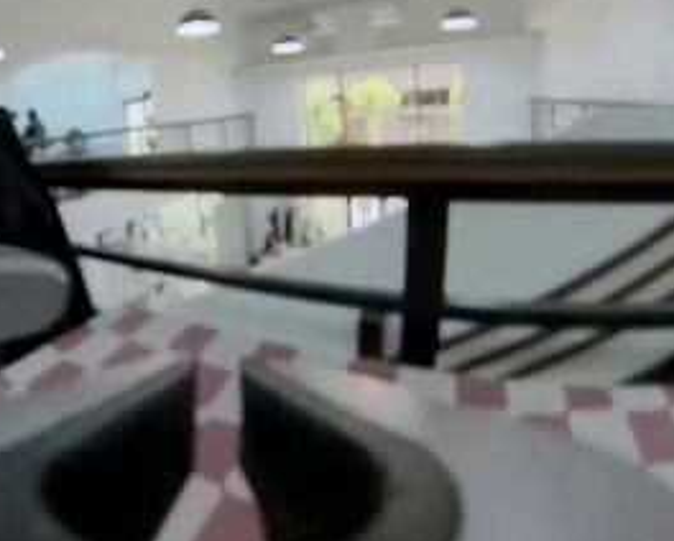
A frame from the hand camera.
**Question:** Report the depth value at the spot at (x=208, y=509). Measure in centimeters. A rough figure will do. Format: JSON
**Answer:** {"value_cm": 34}

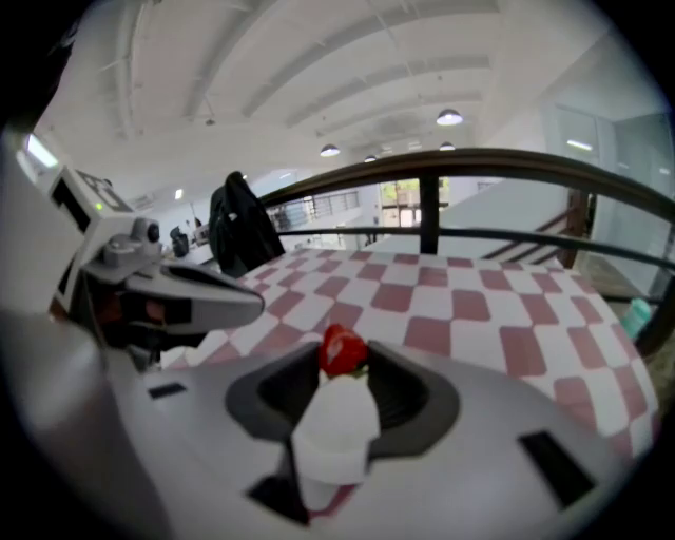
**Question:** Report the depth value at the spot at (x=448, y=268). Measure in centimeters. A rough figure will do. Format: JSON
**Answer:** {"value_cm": 33}

